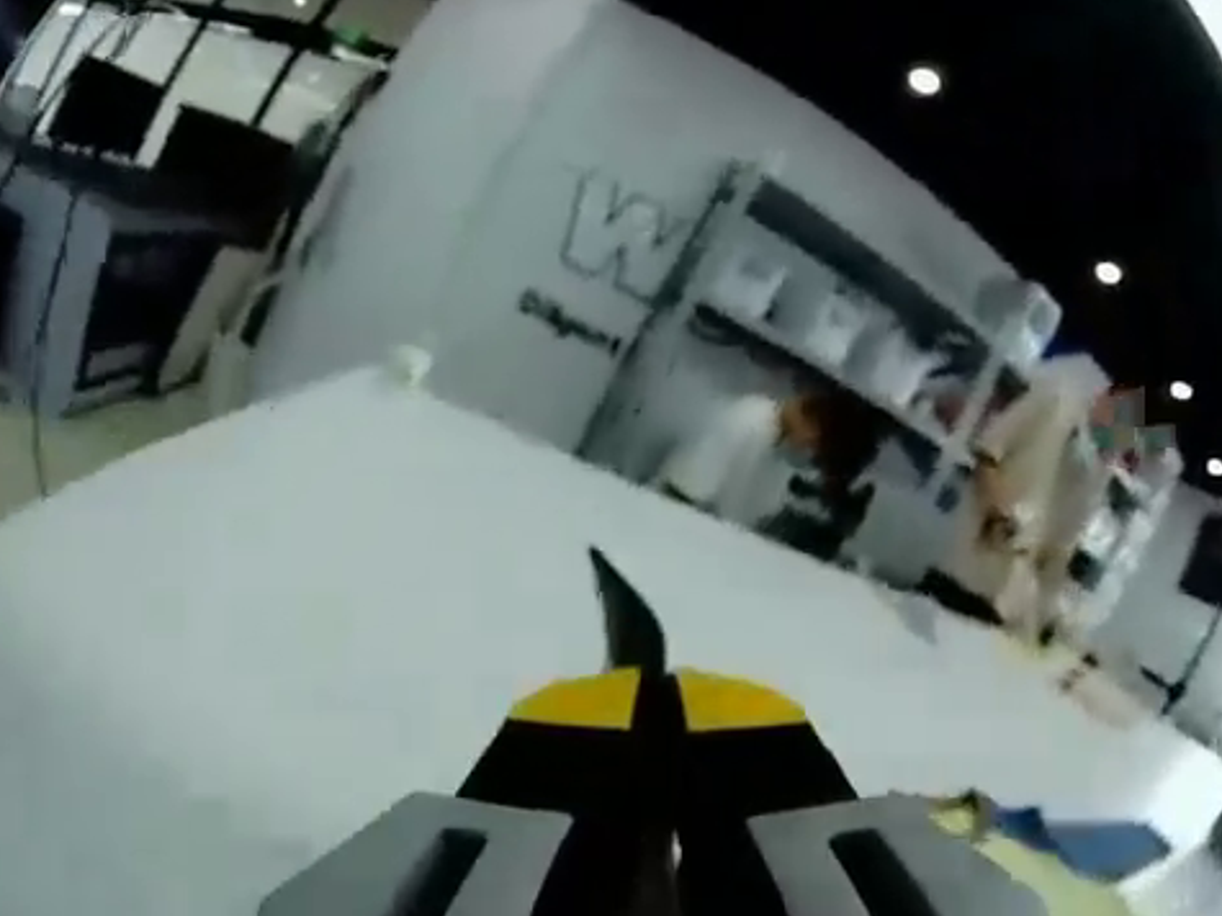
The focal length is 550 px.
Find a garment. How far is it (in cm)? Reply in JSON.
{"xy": [719, 464], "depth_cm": 144.1}
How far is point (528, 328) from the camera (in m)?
2.527
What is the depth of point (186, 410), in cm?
173.2
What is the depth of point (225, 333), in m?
1.826
